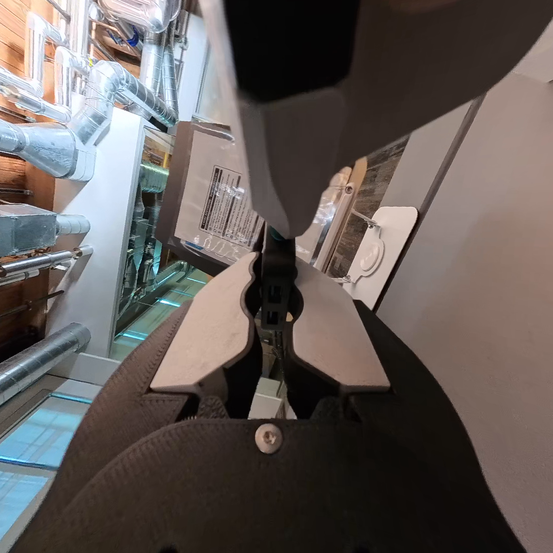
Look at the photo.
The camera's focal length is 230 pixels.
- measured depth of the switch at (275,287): 10.1 centimetres.
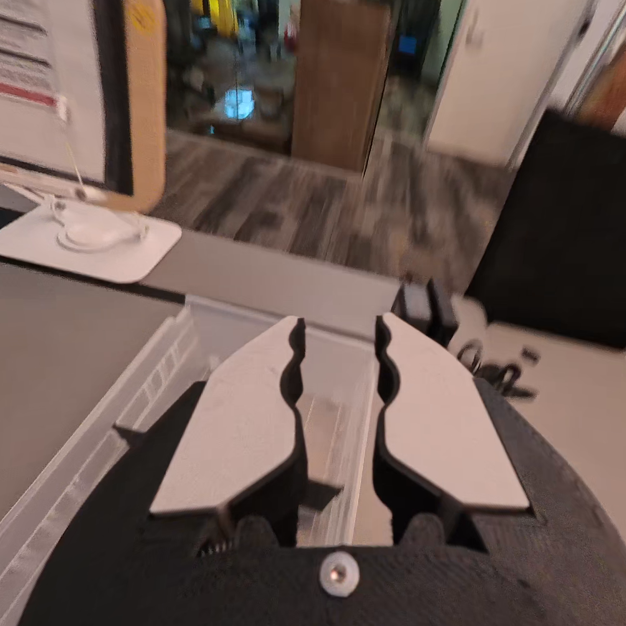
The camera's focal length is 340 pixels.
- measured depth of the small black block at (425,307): 48.4 centimetres.
